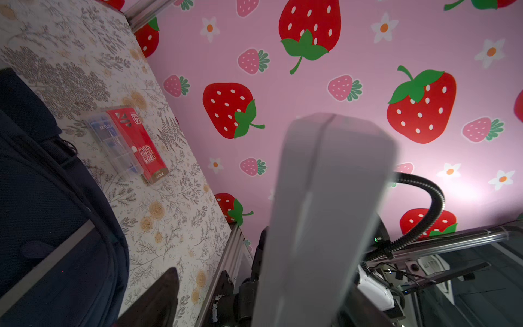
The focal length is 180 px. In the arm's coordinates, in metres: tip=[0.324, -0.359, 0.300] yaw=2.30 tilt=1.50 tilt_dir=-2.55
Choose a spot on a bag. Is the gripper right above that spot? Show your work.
Bag: pixel (64, 252)
Going straight down, the gripper lands: left of the image
Gap right in the image ~ -0.027 m (measured in the arm's xy plane; from this camera angle, the point appears right of the landing spot)
Gap up in the image ~ 0.054 m
Image right, in the arm's axes = (cos(yaw), sin(yaw)) = (cos(2.30), sin(2.30)) = (-0.666, 0.746)
Image up, in the arm's axes = (-sin(yaw), cos(yaw)) = (-0.746, -0.666)
Move = gap right * image right + gap up * image up = -0.027 * (-0.666, 0.746) + 0.054 * (-0.746, -0.666) = (-0.022, -0.056) m
Target = tip + move = (0.324, -0.359) + (-0.022, -0.056) = (0.302, -0.415) m
Length of the move = sqrt((-0.022)**2 + (-0.056)**2) = 0.060 m
Lined up (within 0.02 m)? 0.060 >= 0.02, so no
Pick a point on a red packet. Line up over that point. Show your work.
Red packet: pixel (124, 116)
Going straight down, the gripper lands: left of the image
Gap right in the image ~ -0.089 m (measured in the arm's xy plane; from this camera angle, the point appears right of the landing spot)
Gap up in the image ~ 0.348 m
Image right, in the arm's axes = (cos(yaw), sin(yaw)) = (cos(2.30), sin(2.30)) = (-0.666, 0.746)
Image up, in the arm's axes = (-sin(yaw), cos(yaw)) = (-0.746, -0.666)
Move = gap right * image right + gap up * image up = -0.089 * (-0.666, 0.746) + 0.348 * (-0.746, -0.666) = (-0.200, -0.298) m
Target = tip + move = (0.324, -0.359) + (-0.200, -0.298) = (0.124, -0.657) m
Length of the move = sqrt((-0.200)**2 + (-0.298)**2) = 0.359 m
Lined up already (within 0.02 m)? 0.359 >= 0.02, so no
